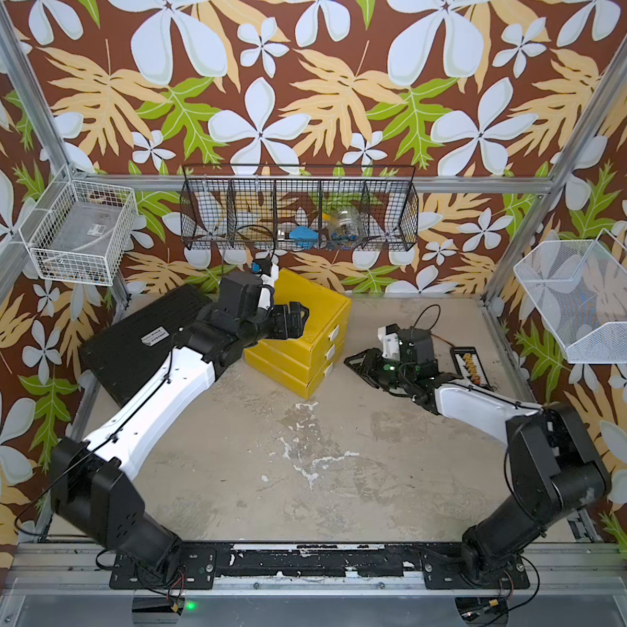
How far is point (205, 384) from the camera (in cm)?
54.6
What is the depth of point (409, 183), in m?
0.93
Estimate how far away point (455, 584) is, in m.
0.74
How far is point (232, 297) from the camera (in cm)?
58.0
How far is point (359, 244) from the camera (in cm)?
96.2
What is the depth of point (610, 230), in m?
0.80
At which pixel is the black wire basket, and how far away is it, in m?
(242, 207), 0.992 m
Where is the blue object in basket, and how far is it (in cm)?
(305, 237), 95.7 cm
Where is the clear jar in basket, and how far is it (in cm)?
(346, 228), 99.5 cm
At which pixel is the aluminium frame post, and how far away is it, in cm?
(613, 89), 78.1 cm
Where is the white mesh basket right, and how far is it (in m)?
(602, 305), 0.819 m
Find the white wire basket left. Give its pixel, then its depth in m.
(79, 232), 0.871 m
